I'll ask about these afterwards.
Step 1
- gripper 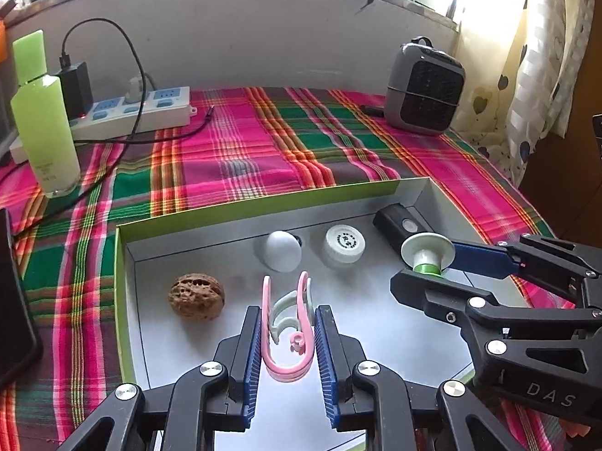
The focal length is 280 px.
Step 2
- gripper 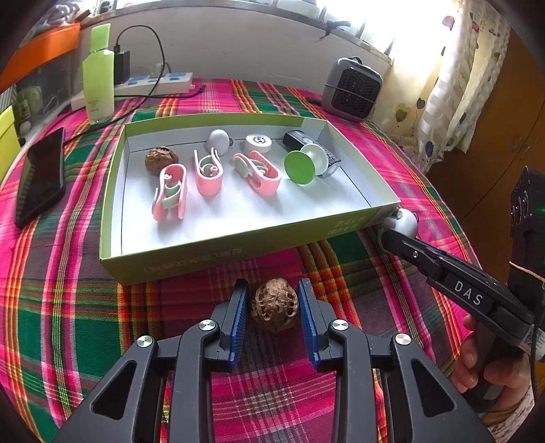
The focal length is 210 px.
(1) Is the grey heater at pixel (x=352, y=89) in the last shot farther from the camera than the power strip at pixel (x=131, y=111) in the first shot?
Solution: Yes
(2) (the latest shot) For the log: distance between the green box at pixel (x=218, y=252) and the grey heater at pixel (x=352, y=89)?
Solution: 0.410m
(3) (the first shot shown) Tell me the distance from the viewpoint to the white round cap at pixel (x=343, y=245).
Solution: 0.174m
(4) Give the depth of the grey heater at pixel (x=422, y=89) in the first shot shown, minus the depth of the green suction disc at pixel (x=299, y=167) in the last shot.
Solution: 0.124m
